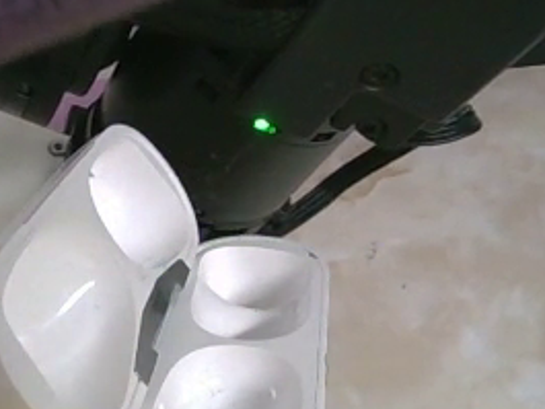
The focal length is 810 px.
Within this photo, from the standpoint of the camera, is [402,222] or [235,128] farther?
[402,222]

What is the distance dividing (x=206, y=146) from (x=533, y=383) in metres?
0.22

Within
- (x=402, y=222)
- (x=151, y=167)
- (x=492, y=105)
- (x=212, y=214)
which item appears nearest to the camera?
(x=151, y=167)

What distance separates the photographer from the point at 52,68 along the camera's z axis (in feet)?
0.53

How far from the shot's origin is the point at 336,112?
5.56 inches

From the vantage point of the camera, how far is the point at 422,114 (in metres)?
0.14

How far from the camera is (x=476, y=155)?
0.40 metres

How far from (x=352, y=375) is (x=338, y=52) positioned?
22.4cm

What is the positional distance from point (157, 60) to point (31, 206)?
0.09 metres

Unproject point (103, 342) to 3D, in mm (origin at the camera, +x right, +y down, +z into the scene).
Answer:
(-18, 15, 85)

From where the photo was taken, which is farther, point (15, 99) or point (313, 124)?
point (15, 99)

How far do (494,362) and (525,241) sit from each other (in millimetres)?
63

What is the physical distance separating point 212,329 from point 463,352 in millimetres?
258

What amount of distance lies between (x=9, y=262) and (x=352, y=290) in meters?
0.28

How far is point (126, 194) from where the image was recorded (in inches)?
4.22

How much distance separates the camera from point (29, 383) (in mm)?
70

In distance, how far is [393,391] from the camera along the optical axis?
12.94 inches

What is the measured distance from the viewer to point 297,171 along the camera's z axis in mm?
181

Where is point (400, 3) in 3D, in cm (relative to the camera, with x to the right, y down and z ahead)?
(1.8, -2.9, 11.9)

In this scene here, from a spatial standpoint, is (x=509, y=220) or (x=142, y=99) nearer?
(x=142, y=99)

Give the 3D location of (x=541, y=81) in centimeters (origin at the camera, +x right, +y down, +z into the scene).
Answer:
(13.9, -6.4, 42.9)

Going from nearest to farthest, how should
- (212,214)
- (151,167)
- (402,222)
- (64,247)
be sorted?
(64,247)
(151,167)
(212,214)
(402,222)

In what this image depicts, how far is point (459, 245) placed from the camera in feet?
1.21
